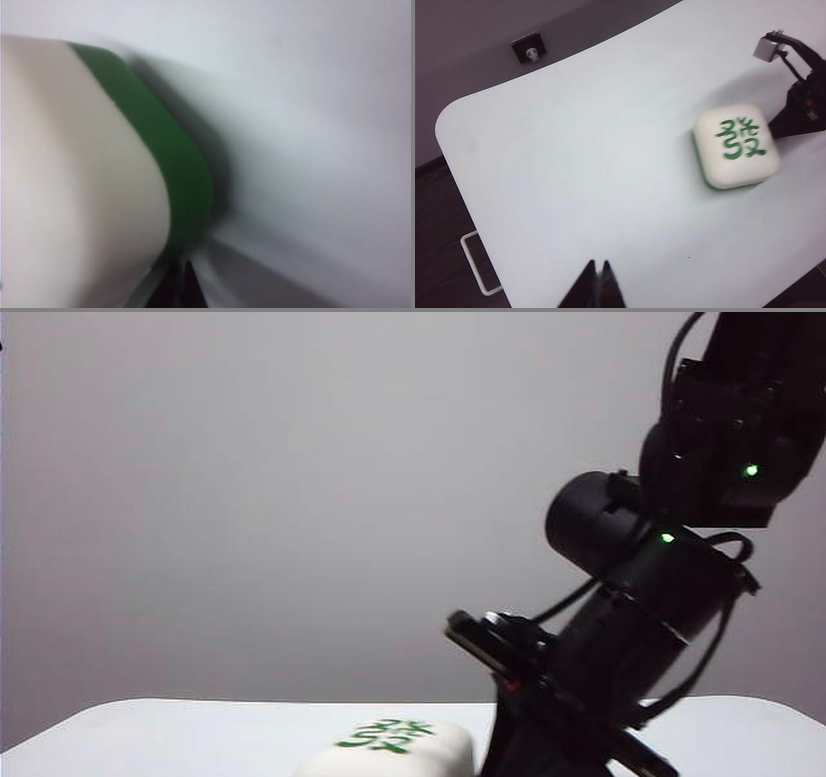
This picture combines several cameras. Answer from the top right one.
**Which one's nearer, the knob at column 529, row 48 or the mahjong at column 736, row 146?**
the mahjong

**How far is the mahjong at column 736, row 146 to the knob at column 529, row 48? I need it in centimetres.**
71.5 centimeters

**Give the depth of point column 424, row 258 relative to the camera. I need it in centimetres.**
99.3 centimeters

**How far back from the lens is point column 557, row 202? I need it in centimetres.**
38.9 centimeters

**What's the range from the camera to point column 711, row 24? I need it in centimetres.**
49.1 centimeters

